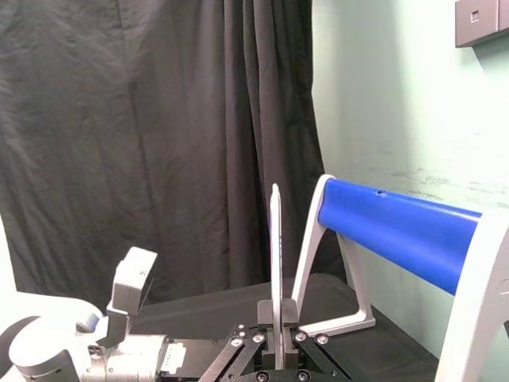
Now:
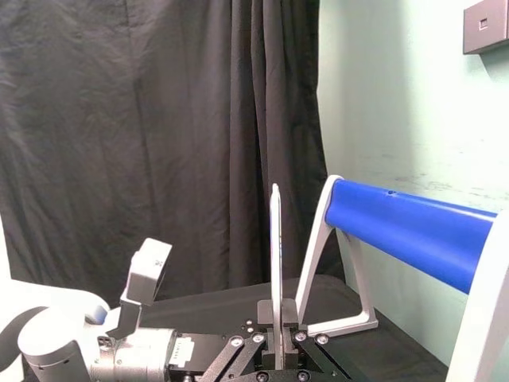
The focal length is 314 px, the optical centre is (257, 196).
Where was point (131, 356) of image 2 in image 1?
[122, 364]
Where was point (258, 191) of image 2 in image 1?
[256, 190]
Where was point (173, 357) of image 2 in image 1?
[165, 364]
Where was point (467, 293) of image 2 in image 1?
[453, 294]
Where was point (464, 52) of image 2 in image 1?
[457, 46]
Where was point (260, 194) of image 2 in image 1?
[258, 193]
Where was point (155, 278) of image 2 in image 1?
[139, 288]
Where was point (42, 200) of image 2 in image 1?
[42, 205]
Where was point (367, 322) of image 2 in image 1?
[365, 321]
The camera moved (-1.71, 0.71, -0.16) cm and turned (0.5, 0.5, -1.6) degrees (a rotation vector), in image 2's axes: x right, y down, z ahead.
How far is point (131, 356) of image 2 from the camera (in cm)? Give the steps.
In image 1: (122, 364)
Lens distortion: small
With the camera's turn undone = (122, 364) rotated by (-0.5, -0.5, 1.6) degrees = (113, 364)
Disparity in x = 113 − 131 = -18 px
Pixels from centre = 113 − 257 = -144 px
Depth = (focal length × move right − pixels from centre × move ahead) ÷ disparity = (314 × (-1.71) − (-144) × (-0.16)) ÷ (-18) = (-536.94 − 23.04) ÷ (-18) = -559.98 ÷ (-18) = 31.1 cm
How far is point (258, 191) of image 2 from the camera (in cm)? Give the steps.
In image 1: (256, 190)
Lens distortion: small
With the camera's turn undone = (256, 190) rotated by (-0.5, -0.5, 1.6) degrees = (253, 193)
Disparity in x = 253 − 258 = -5 px, too small to triangulate
Depth ≈ 104.1 cm
